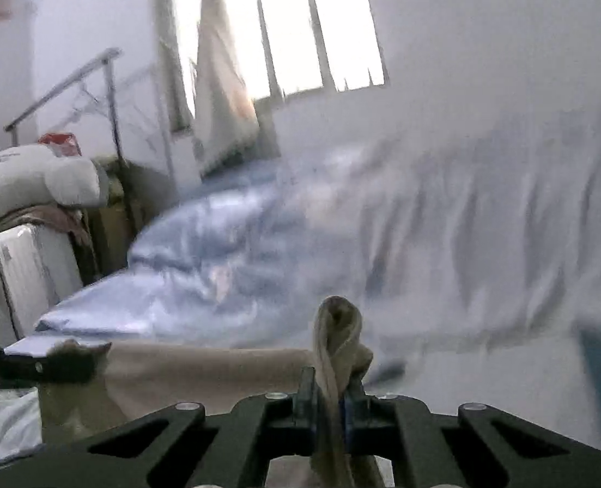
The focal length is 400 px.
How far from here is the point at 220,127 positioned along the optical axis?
1400 millimetres

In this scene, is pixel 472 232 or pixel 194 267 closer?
pixel 472 232

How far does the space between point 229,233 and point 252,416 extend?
1.00 meters

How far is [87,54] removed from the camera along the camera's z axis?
1.78 meters

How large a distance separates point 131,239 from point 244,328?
3.767 ft

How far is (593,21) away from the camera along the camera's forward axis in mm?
887

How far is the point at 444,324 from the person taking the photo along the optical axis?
0.59m

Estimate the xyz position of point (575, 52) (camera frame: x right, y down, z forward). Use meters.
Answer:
(0.829, -0.620, 0.943)

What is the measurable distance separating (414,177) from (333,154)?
41.8 cm

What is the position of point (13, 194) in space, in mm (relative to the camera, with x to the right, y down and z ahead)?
(-1043, -204, 1204)

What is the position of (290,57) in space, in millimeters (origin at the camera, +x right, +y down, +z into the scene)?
(-46, -732, 1479)

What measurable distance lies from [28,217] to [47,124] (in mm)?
1142

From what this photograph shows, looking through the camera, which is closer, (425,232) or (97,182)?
(425,232)

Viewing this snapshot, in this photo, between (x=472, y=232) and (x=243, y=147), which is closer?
(x=472, y=232)

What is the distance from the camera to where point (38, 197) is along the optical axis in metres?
1.26

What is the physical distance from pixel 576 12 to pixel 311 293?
46.88 inches

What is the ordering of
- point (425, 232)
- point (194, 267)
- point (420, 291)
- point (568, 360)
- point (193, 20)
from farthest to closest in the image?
point (193, 20), point (194, 267), point (425, 232), point (420, 291), point (568, 360)

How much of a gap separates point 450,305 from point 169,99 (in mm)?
1503

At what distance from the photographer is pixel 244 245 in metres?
1.01

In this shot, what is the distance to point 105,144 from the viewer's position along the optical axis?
1.82 meters

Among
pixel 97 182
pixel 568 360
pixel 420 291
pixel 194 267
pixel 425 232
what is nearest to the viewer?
pixel 568 360

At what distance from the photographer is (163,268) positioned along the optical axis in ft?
3.73

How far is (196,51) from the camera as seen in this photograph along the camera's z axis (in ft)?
4.59
